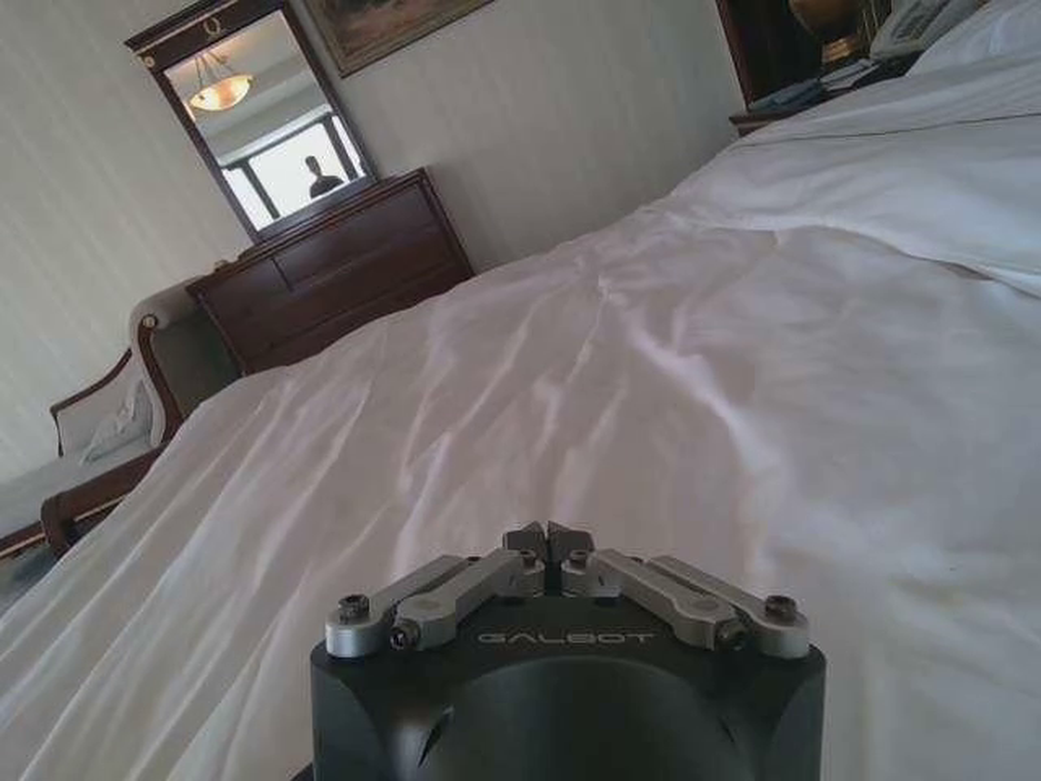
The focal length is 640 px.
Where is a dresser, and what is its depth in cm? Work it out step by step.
Pixel: (378, 253)
Edge pixels: (220, 333), (446, 219)
Apparent span = √((446 − 220)² + (333 − 219)²) = 253 px
Actual span ≈ 113.5 cm
Depth = focal length × actual span / apparent span = 640 × 113.5 / 253 = 287.1 cm
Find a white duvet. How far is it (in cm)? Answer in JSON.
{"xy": [745, 381], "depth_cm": 50.5}
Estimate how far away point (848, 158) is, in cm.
74.2
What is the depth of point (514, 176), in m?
3.195
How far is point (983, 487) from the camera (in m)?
0.319
